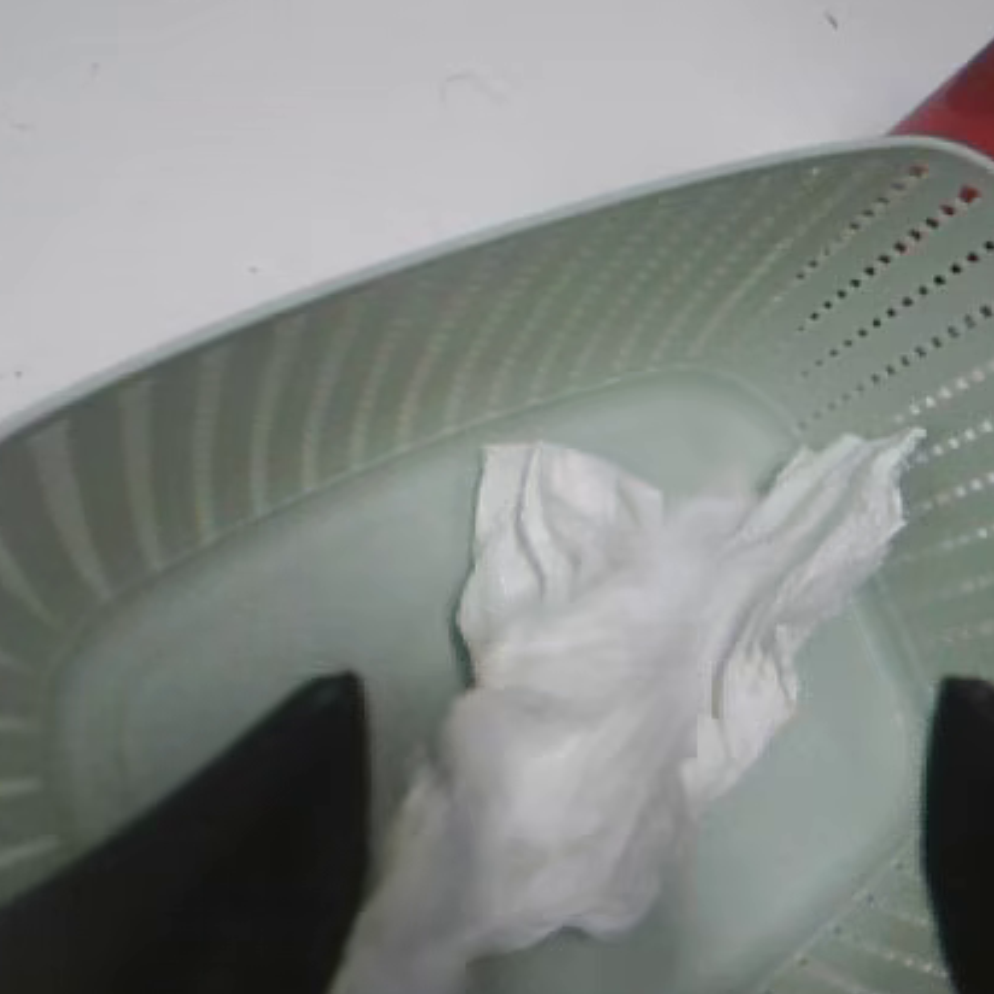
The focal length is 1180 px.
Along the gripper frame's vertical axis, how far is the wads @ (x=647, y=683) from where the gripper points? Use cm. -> 6 down
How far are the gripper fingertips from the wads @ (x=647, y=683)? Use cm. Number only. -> 12
